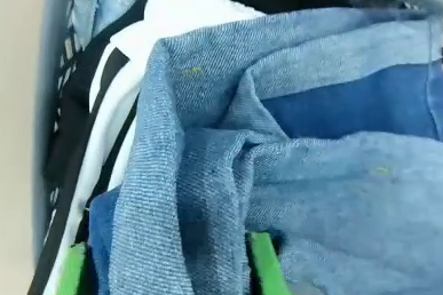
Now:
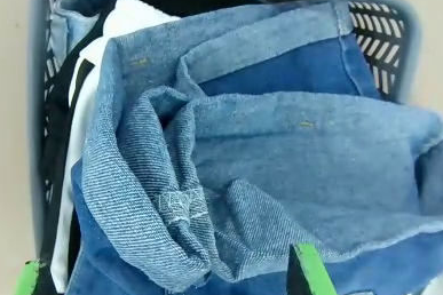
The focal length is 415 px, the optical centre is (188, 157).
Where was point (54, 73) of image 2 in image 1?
[73, 54]
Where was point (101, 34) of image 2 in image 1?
[141, 18]
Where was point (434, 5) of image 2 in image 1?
out of view
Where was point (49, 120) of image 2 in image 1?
[62, 114]
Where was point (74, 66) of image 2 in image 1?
[102, 54]
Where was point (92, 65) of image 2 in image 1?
[125, 59]
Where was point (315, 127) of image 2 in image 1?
[390, 174]
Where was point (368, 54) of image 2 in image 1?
out of view
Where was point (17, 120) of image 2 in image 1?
[24, 85]
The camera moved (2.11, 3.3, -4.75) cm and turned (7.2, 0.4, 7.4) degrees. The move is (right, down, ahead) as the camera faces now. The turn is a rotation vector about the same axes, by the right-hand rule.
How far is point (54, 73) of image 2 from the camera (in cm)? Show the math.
Match in image 1: (73, 54)
Lens distortion: too large to triangulate
Estimated depth ≈ 22.7 cm
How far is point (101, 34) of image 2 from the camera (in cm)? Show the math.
Match in image 1: (141, 18)
Lens distortion: too large to triangulate
Estimated depth ≈ 20.4 cm
